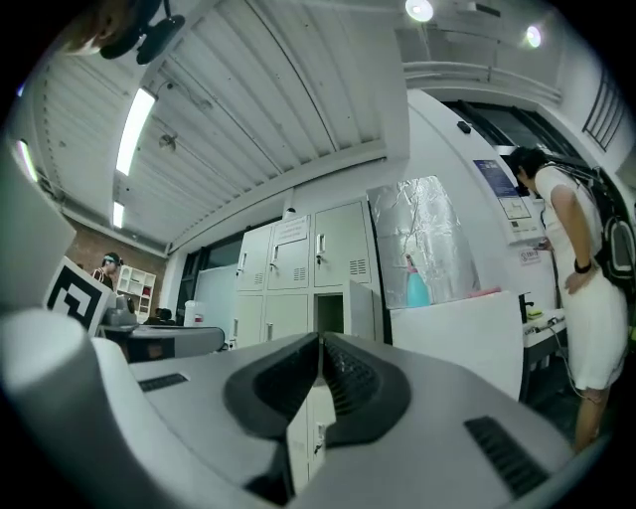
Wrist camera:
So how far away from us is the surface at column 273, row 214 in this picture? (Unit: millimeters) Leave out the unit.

2031

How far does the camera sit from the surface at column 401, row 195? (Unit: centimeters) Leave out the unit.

73.7

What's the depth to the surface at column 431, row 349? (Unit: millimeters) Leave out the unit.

364

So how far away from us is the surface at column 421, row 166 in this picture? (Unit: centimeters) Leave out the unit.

116.5

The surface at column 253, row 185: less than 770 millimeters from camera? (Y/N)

N

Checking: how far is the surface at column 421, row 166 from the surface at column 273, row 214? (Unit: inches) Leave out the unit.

73.6

